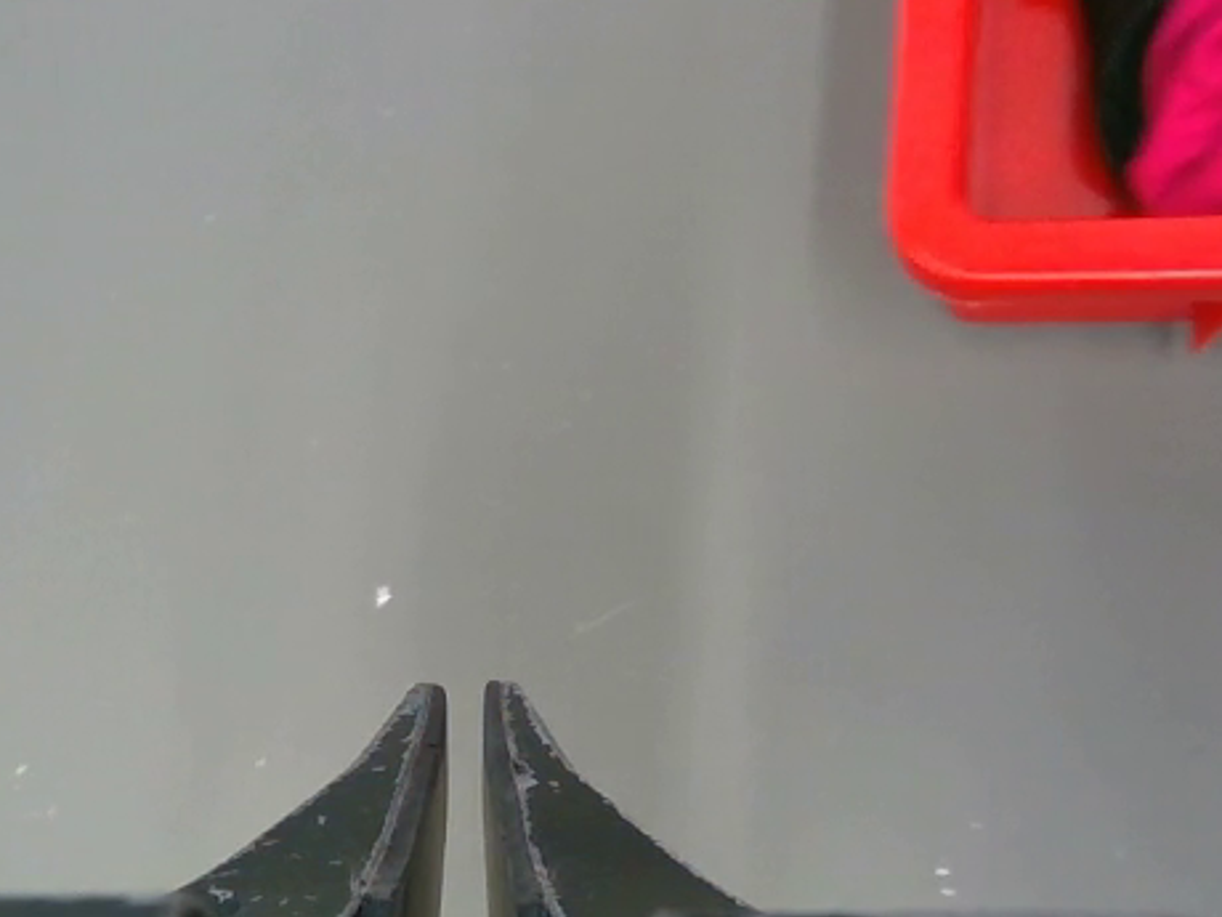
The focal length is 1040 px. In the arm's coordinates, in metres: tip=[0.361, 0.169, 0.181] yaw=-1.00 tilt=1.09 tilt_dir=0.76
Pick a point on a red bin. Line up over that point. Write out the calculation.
Red bin: pixel (941, 158)
Spot straight below the gripper: (663, 733)
Offset right in the picture ≈ 0.078 m
Offset up in the picture ≈ 0.118 m
Picture right, in the arm's axes = (cos(yaw), sin(yaw)) = (cos(-1.00), sin(-1.00)) = (0.540, -0.841)
Picture up, in the arm's axes = (-sin(yaw), cos(yaw)) = (0.841, 0.540)
Move = offset right × picture right + offset up × picture up = 0.078 × (0.540, -0.841) + 0.118 × (0.841, 0.540) = (0.141, -0.002) m
Goal = tip + move = (0.361, 0.169) + (0.141, -0.002) = (0.502, 0.167) m
Distance to move = √(0.141² + (-0.002)²) = 0.141 m
Already lined up (within 0.02 m)? 0.141 ≥ 0.02, so no
